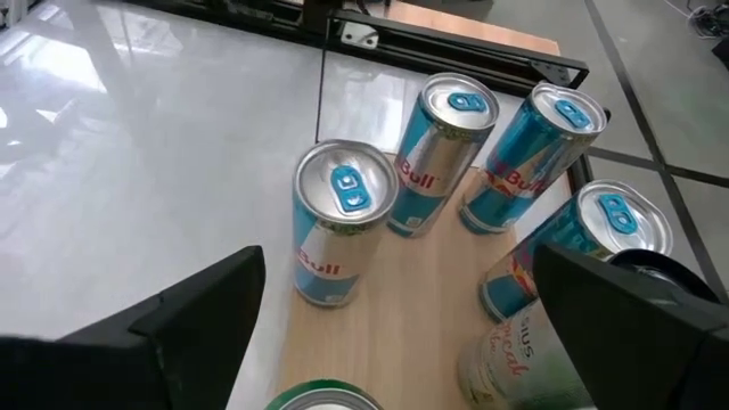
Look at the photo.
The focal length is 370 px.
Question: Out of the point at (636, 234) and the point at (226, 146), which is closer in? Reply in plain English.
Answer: The point at (636, 234) sits closer.

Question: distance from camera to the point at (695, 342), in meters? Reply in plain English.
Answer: The camera is 0.058 m from the point at (695, 342).

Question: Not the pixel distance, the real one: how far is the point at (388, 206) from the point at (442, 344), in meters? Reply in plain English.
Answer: About 0.142 m apart.

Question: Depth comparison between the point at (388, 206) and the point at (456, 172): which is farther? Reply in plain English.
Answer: The point at (456, 172) is further away.

